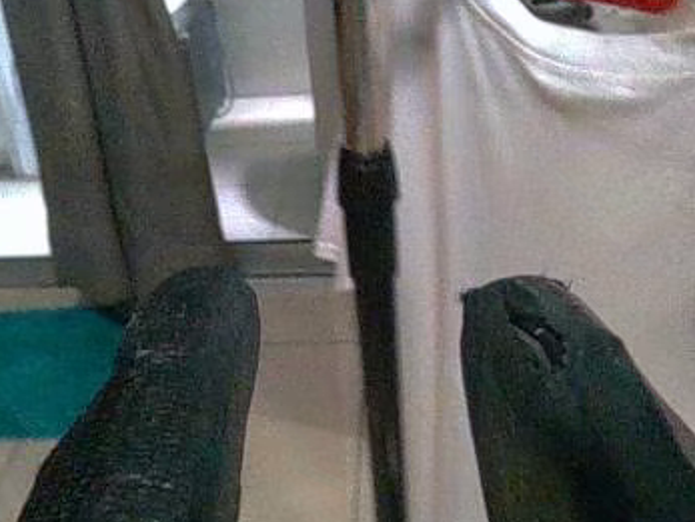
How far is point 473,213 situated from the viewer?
0.447 meters

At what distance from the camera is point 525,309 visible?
3.24 inches

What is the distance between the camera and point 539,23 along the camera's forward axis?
15.79 inches

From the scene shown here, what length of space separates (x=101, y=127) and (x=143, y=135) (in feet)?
0.207

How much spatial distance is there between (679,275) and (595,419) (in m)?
0.410

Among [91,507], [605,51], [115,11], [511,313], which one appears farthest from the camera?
[115,11]

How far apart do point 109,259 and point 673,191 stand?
3.157 feet

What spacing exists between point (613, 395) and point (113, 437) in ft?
0.141

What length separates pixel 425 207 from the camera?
0.446m

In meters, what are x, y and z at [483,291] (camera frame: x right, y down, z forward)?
(0.015, 0.003, 0.092)

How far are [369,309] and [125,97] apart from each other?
2.642 feet

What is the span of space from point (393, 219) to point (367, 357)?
83 millimetres

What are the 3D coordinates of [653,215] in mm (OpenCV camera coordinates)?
(162, -24, 446)

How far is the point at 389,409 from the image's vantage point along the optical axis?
1.502 ft

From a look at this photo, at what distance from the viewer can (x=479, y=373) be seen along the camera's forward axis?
8.6cm

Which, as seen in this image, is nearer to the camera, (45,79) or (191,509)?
(191,509)

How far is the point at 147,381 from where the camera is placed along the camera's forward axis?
0.071 m

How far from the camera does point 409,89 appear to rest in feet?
1.386

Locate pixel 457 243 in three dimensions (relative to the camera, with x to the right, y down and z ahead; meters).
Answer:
(0.060, -0.010, 0.455)

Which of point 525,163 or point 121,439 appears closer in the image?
point 121,439

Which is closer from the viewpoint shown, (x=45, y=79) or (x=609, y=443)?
(x=609, y=443)

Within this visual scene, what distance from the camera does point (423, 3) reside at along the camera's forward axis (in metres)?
0.410

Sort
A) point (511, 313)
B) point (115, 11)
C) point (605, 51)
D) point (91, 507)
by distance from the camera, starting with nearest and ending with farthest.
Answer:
1. point (91, 507)
2. point (511, 313)
3. point (605, 51)
4. point (115, 11)
